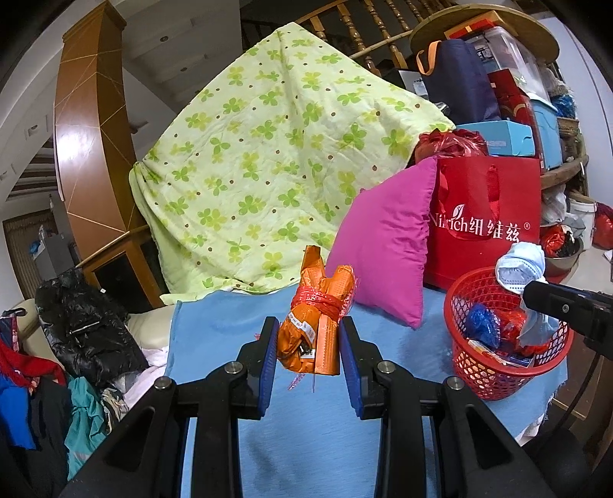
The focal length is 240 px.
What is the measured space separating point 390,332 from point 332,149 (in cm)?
68.9

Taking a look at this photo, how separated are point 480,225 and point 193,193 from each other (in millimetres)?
1122

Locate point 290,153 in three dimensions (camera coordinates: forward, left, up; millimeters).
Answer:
(1041, 76, 527)

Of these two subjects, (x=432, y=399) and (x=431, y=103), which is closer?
(x=432, y=399)

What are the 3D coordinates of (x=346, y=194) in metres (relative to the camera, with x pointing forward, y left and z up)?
(0.897, -0.159, 0.273)

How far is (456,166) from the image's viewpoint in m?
0.41

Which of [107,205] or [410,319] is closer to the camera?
[410,319]

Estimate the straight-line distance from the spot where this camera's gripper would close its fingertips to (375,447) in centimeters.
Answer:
28.6

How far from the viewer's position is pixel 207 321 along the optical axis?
0.71 m

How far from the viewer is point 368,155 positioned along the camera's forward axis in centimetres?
74.7

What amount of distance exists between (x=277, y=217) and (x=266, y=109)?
563 millimetres

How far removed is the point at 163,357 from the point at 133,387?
15.9cm

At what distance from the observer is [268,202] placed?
3.540 ft

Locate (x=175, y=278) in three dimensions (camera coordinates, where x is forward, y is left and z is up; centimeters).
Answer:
(106.8, 66.6, -8.1)

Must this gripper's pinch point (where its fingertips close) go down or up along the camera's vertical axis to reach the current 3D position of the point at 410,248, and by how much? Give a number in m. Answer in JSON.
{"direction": "up", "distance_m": 0.066}

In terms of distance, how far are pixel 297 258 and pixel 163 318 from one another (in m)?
0.63

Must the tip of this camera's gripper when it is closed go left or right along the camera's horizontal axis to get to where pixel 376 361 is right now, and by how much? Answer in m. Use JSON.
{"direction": "right", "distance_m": 0.027}

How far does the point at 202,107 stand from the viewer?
3.054ft

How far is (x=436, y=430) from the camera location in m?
0.06

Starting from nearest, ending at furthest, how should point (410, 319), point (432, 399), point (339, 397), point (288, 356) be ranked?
point (432, 399), point (288, 356), point (339, 397), point (410, 319)

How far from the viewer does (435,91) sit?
591mm

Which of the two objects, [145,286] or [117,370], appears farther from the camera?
[145,286]

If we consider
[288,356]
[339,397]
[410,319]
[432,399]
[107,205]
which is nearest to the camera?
[432,399]

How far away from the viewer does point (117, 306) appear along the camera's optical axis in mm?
763

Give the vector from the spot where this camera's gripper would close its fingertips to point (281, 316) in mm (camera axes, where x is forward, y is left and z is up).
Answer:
(549, 72, -125)

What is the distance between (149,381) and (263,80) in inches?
55.09

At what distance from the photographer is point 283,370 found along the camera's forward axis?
18.97 inches
